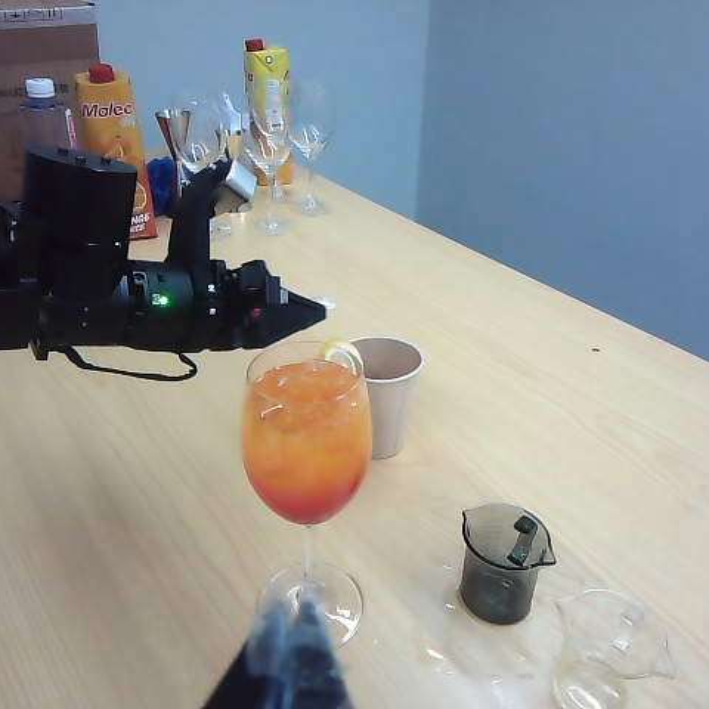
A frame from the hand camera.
> how far till the fingertips are even with the lemon slice
27.6 cm along the approach axis.
> Gripper aimed at the lemon slice, within 5 cm?
No.
